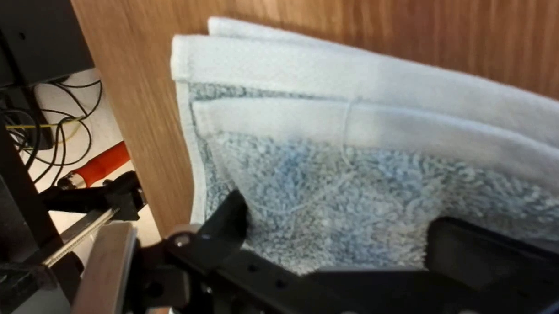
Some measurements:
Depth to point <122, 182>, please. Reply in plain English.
In camera coordinates, point <122, 182> has a depth of 10.2 in.
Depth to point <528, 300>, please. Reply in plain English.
In camera coordinates, point <528, 300> has a depth of 2.9 in.
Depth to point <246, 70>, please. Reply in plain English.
In camera coordinates, point <246, 70> has a depth of 4.9 in.
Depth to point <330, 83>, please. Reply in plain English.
In camera coordinates, point <330, 83> has a depth of 4.7 in.
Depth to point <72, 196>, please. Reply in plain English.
In camera coordinates, point <72, 196> has a depth of 10.0 in.
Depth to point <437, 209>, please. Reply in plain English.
In camera coordinates, point <437, 209> has a depth of 5.0 in.
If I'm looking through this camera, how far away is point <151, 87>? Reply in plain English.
Point <151, 87> lies at roughly 5.6 in from the camera.
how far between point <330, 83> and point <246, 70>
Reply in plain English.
The actual distance between point <330, 83> and point <246, 70> is close to 1.2 in.
